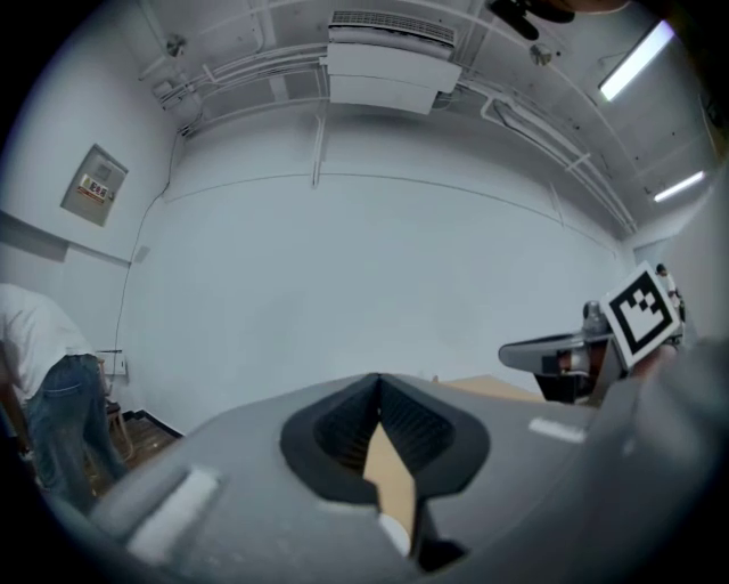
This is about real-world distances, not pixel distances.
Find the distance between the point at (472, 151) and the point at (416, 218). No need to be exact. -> roughly 43in
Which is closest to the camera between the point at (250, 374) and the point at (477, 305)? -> the point at (250, 374)
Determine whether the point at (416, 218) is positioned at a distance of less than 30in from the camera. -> no
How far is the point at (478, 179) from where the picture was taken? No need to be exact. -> roughly 45in
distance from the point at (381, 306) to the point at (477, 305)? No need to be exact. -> roughly 24in
